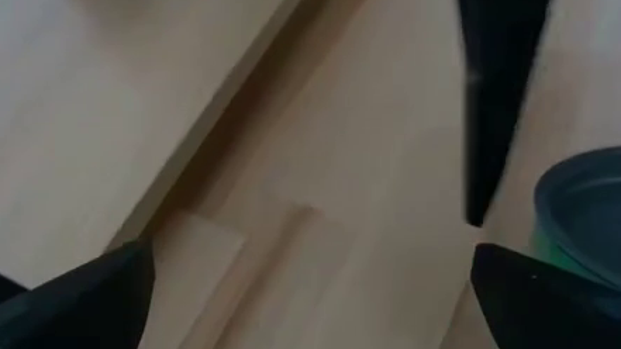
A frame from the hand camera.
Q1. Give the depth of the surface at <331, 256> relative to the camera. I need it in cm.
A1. 19 cm

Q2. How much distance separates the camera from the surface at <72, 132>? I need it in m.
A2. 0.19 m

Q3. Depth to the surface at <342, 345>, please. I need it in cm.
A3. 17 cm

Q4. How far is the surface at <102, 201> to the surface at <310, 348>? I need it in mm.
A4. 98 mm

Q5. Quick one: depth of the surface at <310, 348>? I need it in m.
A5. 0.17 m

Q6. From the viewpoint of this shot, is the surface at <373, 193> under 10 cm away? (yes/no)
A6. No

